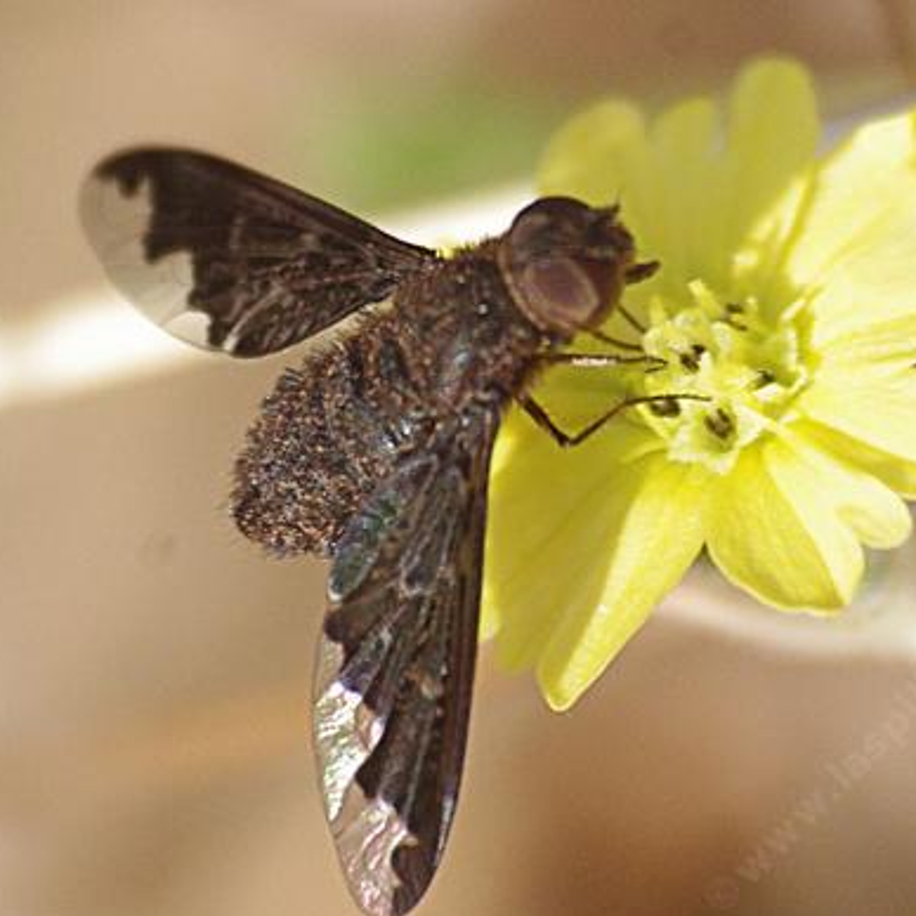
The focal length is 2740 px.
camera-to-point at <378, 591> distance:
4.9 cm.
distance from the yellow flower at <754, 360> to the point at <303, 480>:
0.9 cm.
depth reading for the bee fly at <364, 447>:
5.1 cm.
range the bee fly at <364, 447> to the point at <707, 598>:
1.7 cm.
